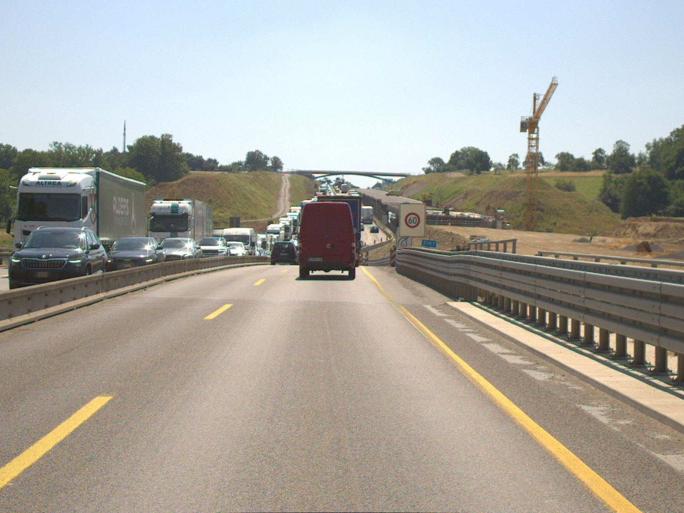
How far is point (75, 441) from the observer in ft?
35.0

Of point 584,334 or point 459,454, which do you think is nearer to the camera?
point 459,454

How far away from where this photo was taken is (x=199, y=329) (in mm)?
22877

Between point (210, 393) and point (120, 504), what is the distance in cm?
573

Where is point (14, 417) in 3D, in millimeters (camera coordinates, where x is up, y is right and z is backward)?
(-1313, -2687, -11992)

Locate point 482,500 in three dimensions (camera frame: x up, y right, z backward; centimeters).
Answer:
(-142, 82, -857)

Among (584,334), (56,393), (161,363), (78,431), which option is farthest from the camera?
(584,334)

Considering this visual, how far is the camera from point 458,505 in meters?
8.33

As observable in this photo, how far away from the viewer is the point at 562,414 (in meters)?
12.7

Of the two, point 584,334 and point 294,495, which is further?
point 584,334

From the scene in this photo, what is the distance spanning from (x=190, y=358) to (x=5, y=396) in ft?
14.4

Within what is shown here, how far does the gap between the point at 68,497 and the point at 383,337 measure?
43.1 feet

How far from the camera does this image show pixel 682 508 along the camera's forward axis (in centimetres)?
832

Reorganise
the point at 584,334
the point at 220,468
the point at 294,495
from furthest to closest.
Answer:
the point at 584,334
the point at 220,468
the point at 294,495

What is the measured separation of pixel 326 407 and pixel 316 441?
2.12 meters

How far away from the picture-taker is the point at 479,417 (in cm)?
1230

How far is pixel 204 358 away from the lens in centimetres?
1769

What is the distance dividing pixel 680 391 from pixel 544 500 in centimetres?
587

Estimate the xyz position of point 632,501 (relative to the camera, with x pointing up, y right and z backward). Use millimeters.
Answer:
(-1413, 1682, -8510)

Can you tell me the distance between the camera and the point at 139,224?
61459mm

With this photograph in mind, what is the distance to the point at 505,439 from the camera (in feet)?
36.3

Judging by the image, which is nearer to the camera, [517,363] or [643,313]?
[643,313]

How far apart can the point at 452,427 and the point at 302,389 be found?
3.12 m
